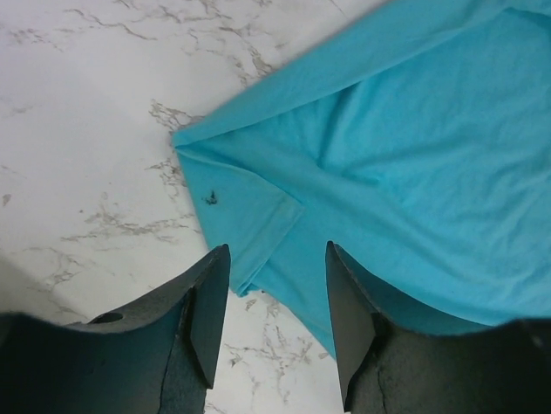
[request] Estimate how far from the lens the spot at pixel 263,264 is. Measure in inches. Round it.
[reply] I'd say 11 inches.
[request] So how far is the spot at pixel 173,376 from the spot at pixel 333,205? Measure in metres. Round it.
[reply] Roughly 0.24 metres.
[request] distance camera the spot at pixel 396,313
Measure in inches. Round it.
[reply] Estimated at 3 inches.
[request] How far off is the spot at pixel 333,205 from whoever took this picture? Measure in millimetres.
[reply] The depth is 293 millimetres.
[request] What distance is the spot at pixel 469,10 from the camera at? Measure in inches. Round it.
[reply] Looks like 10 inches.
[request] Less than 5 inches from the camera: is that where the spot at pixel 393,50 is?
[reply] Nope.
